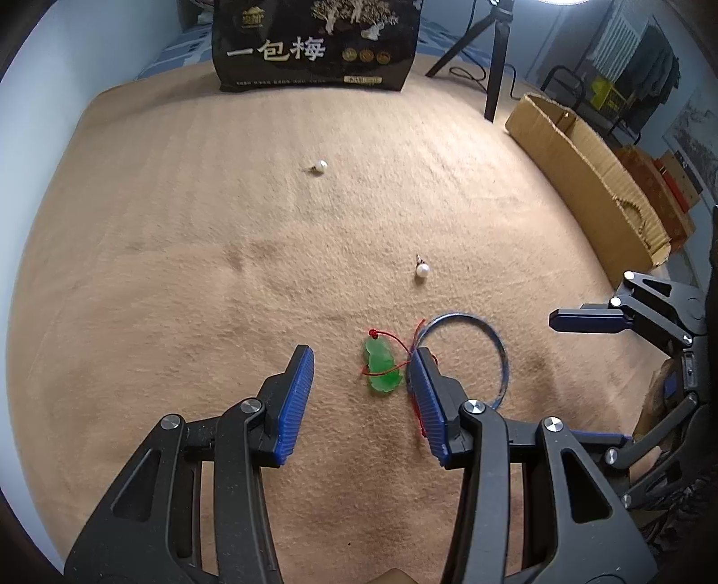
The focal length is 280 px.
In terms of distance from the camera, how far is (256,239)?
16.4 centimetres

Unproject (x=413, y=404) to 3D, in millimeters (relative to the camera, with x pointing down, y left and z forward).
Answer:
(66, -29, 138)

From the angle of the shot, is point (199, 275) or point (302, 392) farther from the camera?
point (199, 275)

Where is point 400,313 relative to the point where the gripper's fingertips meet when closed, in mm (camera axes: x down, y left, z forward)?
(-17, -23, 28)

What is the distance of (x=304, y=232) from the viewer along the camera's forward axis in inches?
6.72

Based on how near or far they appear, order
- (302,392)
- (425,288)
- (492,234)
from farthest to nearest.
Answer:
(492,234)
(425,288)
(302,392)

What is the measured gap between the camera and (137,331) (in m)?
0.124

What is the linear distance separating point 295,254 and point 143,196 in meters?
0.143

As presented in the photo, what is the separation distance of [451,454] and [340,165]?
0.203m

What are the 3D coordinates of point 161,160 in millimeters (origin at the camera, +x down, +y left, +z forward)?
(-109, 177, 181)

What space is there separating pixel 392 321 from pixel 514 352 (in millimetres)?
87

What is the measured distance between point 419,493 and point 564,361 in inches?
5.57

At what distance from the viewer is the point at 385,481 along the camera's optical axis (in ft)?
0.387

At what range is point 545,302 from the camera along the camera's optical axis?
0.591 feet

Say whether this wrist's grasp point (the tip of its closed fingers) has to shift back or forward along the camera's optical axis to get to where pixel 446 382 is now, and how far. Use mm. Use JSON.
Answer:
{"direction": "back", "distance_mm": 38}

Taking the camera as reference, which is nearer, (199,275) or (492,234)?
(199,275)

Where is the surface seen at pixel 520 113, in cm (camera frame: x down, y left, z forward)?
(-21.1, -20.0, 25.2)

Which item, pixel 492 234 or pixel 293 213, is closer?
pixel 293 213

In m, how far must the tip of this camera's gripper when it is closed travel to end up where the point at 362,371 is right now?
0.016

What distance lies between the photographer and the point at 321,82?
262mm

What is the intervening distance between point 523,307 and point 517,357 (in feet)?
0.124

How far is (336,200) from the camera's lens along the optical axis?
18.7cm

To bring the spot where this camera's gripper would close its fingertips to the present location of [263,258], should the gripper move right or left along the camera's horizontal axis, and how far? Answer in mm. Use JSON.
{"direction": "left", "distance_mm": 58}

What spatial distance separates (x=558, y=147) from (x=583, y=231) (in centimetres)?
9.8

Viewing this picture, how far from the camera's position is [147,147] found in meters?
0.187

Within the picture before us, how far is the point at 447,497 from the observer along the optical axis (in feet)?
0.381

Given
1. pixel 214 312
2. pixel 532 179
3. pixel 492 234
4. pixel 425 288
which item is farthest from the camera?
pixel 532 179
